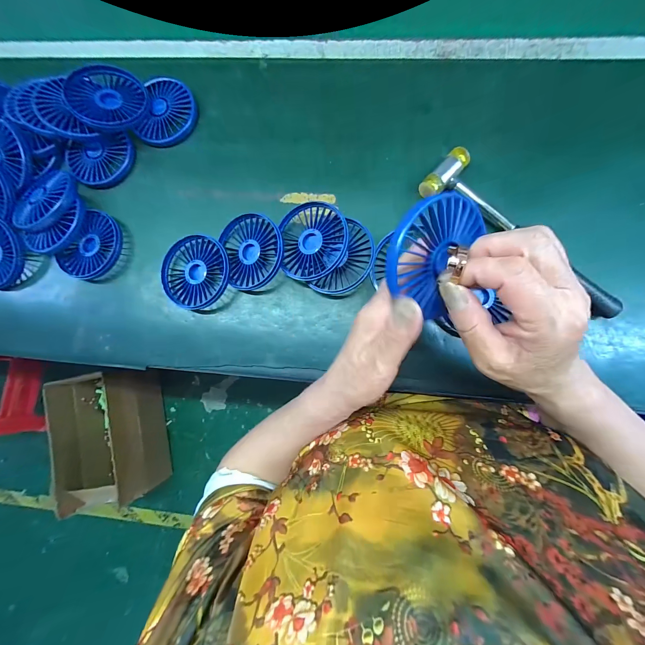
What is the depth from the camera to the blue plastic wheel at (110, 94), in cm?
34.4
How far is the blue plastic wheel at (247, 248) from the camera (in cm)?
32.7
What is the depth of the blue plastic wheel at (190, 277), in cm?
33.2
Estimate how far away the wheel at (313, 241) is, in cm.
31.7
